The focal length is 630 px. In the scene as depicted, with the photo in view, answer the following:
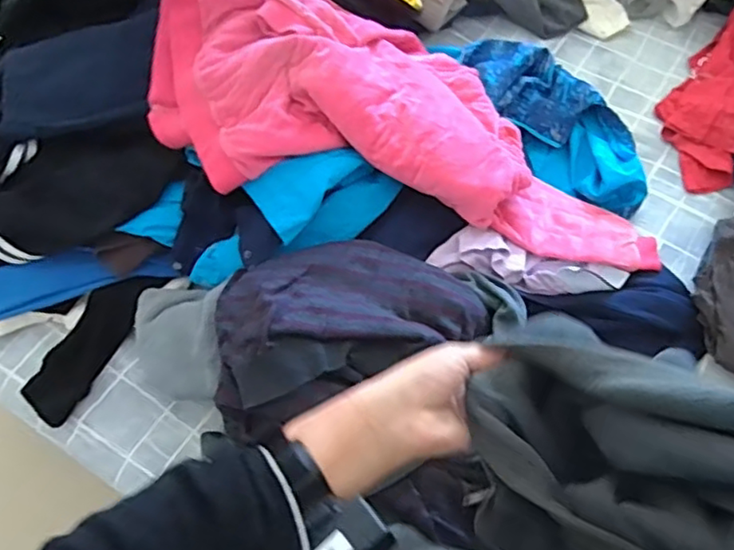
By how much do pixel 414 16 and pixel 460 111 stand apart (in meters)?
0.235

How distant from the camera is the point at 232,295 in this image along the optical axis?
2.655 feet

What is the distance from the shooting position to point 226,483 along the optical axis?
0.361 m

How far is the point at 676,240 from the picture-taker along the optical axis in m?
0.946

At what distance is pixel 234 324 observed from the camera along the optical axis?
79.1cm

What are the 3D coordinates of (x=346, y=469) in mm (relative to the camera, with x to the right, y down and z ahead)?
(-11, 117, 381)

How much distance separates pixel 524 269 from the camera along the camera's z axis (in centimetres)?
88.0

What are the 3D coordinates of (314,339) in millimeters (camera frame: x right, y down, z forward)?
(-59, 77, 765)

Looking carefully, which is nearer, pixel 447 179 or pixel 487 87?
pixel 447 179

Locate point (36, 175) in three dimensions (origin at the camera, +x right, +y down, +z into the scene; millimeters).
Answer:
(-436, -133, 909)

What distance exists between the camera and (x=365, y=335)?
0.754 metres

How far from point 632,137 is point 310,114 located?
0.523m

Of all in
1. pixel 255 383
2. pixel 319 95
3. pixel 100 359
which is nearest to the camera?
pixel 255 383

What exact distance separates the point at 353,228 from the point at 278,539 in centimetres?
59.7

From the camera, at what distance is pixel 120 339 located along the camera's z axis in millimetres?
941

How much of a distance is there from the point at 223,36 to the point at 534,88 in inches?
18.74

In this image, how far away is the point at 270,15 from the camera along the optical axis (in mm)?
866

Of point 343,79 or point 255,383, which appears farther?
point 343,79

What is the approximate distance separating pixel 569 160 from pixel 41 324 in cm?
83.1

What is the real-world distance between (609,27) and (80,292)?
0.992 meters

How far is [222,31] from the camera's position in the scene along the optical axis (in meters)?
0.866

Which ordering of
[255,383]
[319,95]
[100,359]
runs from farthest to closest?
[100,359], [319,95], [255,383]

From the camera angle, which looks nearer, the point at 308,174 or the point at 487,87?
the point at 308,174
